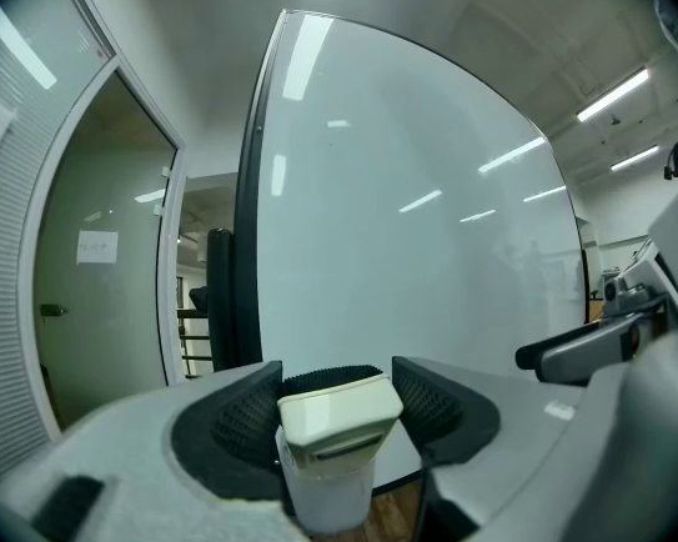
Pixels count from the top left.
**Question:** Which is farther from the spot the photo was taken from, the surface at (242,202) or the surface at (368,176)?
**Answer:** the surface at (368,176)

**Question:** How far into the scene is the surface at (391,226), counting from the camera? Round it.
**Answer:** 19 cm

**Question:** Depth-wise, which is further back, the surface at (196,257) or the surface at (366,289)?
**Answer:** the surface at (196,257)

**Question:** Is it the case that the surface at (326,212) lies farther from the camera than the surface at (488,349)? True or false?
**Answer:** false

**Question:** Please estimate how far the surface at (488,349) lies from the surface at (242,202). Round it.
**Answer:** 36 cm

